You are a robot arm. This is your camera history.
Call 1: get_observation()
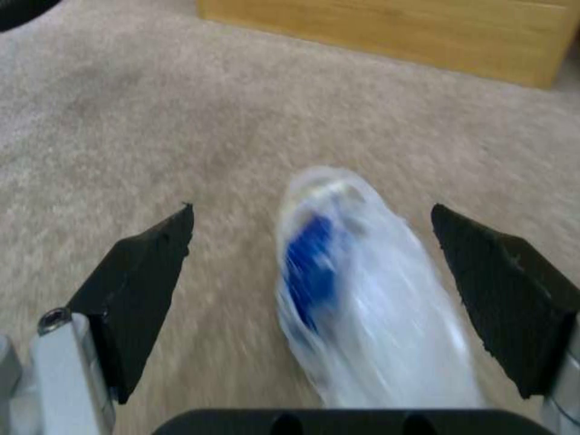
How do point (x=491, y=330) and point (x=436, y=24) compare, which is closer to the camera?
point (x=491, y=330)

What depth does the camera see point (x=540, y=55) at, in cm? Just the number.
39.6

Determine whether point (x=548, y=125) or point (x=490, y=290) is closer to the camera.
point (x=490, y=290)

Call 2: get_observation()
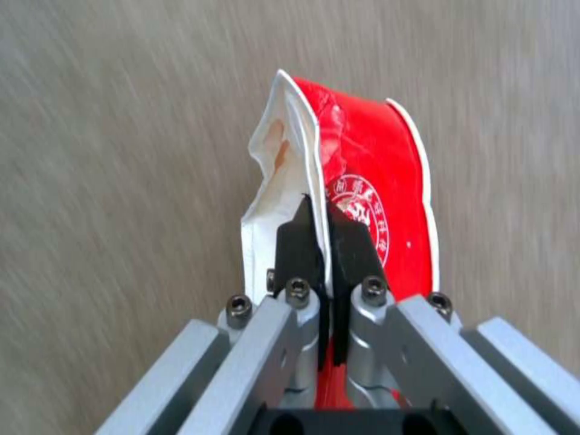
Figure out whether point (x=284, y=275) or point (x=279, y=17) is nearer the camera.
point (x=284, y=275)

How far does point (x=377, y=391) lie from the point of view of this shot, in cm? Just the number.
9.7

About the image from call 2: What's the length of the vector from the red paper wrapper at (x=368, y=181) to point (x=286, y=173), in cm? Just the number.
4.3

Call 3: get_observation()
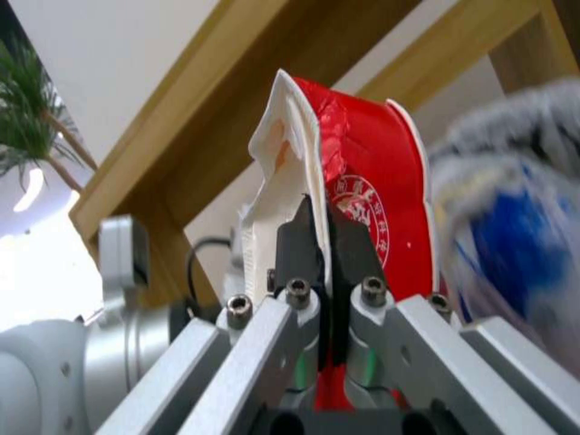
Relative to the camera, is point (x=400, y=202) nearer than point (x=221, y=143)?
Yes

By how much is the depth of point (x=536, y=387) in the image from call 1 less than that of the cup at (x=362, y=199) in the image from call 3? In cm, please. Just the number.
6.9

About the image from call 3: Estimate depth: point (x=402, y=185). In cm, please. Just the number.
15.3

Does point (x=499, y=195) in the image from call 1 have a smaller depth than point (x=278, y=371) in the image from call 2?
No

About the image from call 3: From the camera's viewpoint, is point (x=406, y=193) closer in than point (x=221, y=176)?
Yes

